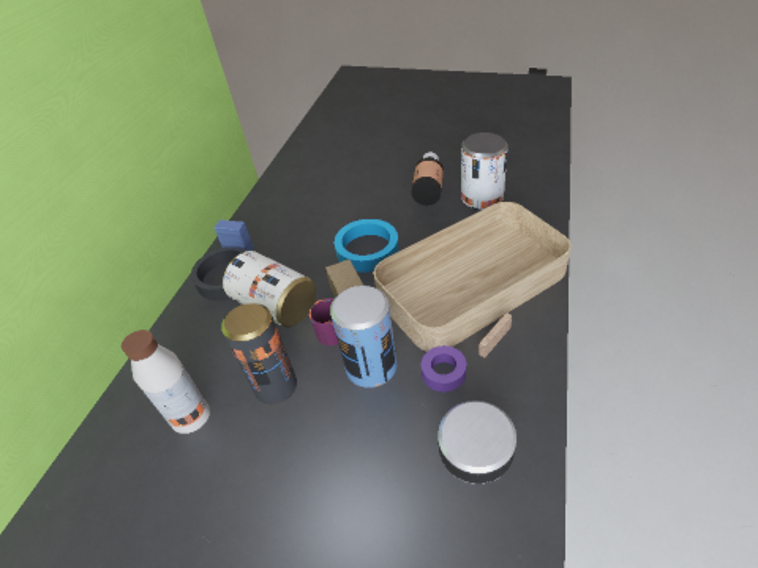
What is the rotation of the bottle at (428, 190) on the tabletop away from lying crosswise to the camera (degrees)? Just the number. 82
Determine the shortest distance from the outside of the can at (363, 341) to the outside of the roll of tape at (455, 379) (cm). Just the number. 3.2
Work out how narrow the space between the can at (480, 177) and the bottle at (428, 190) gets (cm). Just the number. 3.4
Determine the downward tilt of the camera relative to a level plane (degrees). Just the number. 45
